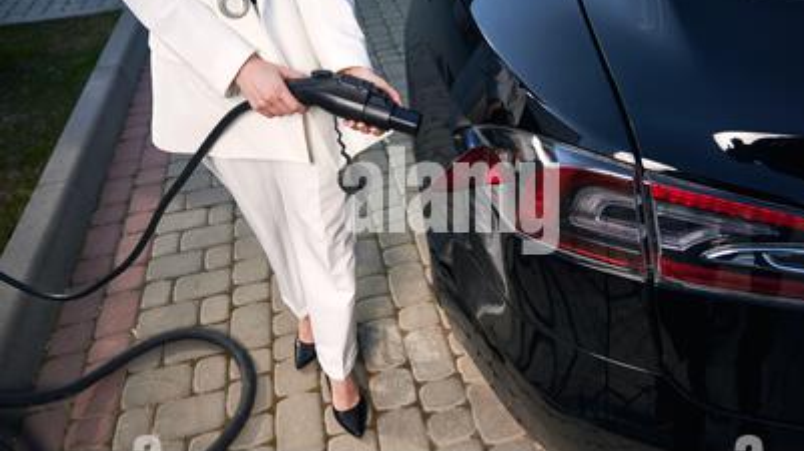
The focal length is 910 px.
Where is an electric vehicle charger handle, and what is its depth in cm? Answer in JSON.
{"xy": [355, 101], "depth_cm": 169.7}
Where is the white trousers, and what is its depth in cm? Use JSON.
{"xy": [303, 245], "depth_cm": 199.2}
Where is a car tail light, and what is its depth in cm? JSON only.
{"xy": [674, 225], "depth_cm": 140.8}
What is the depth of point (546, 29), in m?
1.593
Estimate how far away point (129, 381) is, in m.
2.489
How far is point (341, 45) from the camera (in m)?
1.821
